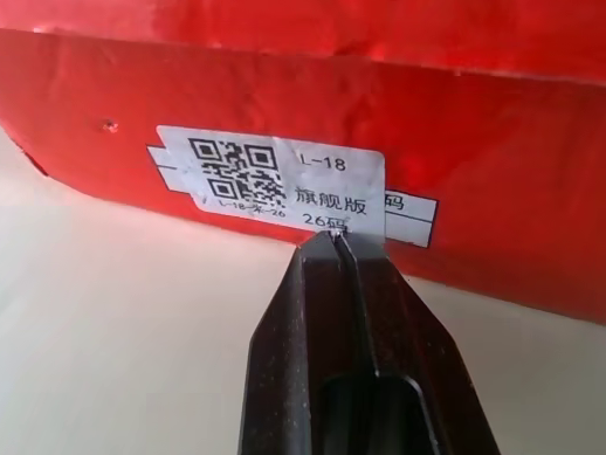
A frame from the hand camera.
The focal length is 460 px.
Tell me whether pixel (114, 326) is closer to the camera than pixel (446, 367).
nope
Report the point-to-point distance between pixel (195, 11) and pixel (356, 110).
2.9 cm
farther from camera: pixel (133, 216) than pixel (367, 249)?
yep
Camera distance of pixel (28, 291)?
I'd estimate 12.3 cm.
